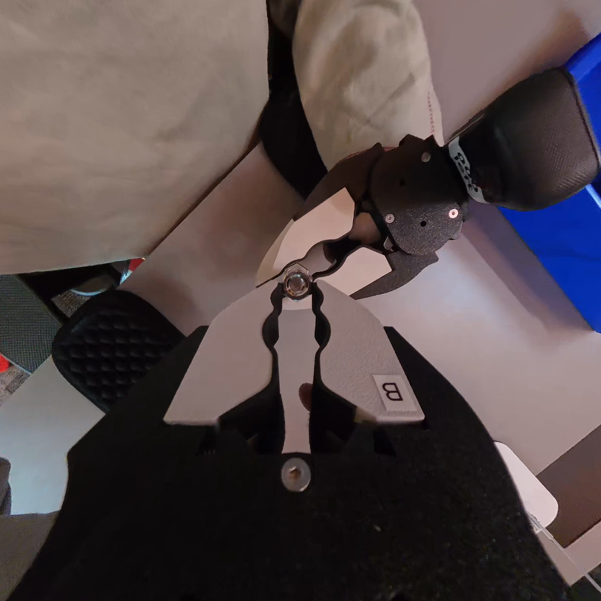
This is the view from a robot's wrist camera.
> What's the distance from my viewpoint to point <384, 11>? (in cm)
19.0
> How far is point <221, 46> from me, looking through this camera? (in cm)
19.2
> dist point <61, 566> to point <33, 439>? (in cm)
41.8
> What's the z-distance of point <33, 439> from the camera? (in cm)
31.2
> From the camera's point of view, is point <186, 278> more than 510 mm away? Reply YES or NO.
NO
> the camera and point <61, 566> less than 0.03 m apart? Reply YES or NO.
NO
